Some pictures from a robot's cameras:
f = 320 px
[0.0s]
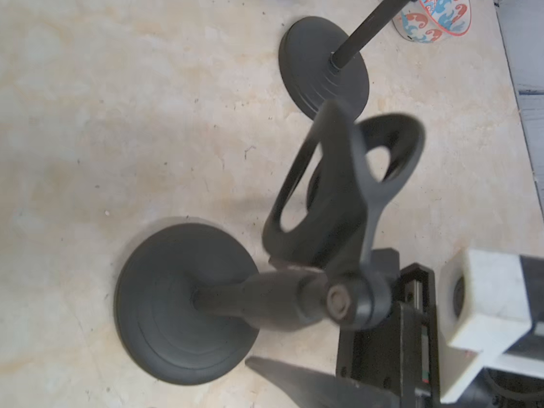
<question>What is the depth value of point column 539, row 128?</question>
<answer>It's about 659 millimetres away.</answer>
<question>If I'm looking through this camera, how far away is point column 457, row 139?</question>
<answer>493 millimetres or so.</answer>
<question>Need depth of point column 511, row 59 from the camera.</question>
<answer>It's about 689 millimetres away.</answer>
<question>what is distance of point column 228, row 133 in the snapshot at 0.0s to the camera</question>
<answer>Maybe 302 millimetres.</answer>
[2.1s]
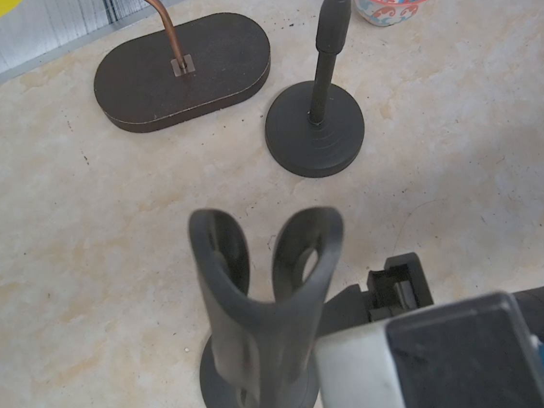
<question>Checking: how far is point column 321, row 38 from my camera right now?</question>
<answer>Estimated at 279 millimetres.</answer>
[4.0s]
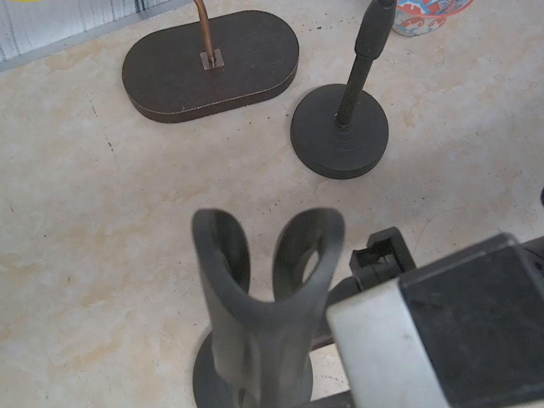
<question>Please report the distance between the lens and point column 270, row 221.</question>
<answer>It's roughly 360 millimetres from the lens.</answer>
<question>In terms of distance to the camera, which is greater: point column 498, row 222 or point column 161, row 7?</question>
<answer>Point column 161, row 7 is further away.</answer>
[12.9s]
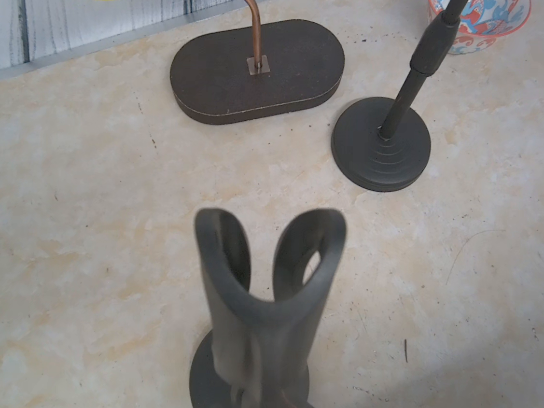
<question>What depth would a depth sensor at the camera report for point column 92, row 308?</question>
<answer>Point column 92, row 308 sits about 319 millimetres away.</answer>
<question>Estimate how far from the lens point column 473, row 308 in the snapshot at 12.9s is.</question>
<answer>About 338 millimetres from the camera.</answer>
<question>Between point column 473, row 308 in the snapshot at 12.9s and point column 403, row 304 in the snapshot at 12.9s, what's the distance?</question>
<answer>~72 millimetres</answer>
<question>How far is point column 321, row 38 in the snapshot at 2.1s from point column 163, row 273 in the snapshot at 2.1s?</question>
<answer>That's roughly 255 millimetres.</answer>
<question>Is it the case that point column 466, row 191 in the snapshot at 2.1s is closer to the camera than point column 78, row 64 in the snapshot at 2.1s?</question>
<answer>yes</answer>
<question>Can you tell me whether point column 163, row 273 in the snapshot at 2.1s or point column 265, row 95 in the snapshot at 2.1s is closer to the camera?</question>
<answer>The closer one is point column 163, row 273 in the snapshot at 2.1s.</answer>
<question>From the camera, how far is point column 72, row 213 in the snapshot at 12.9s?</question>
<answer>Estimated at 357 millimetres.</answer>
